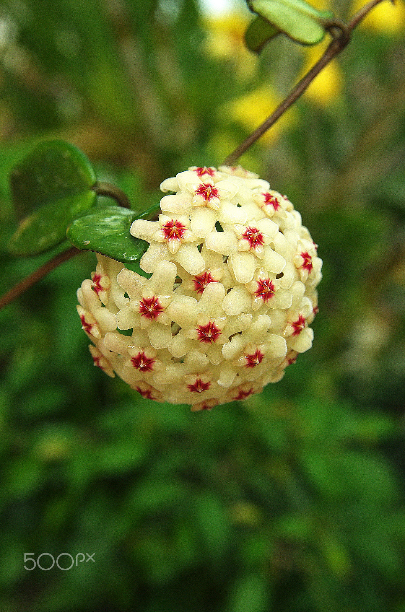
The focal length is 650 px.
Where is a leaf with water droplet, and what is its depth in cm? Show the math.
Pixel: (111, 233)
Edges: (68, 227), (147, 243)
Apparent size = √((147 - 68)² + (243 - 227)²) = 81 px
Physical size ≈ 2.2 cm
Depth = focal length · physical size / apparent size = 650 · 2.2 / 81 = 17.7 cm
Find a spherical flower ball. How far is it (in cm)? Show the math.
Pixel: (207, 292)
Edges: (128, 382), (288, 201)
Apparent size = √((288 - 128)² + (382 - 201)²) = 242 px
Physical size ≈ 6.9 cm
Depth = focal length · physical size / apparent size = 650 · 6.9 / 242 = 18.5 cm
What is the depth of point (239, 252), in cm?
18.1
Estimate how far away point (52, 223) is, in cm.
20.6
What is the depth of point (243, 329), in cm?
18.4
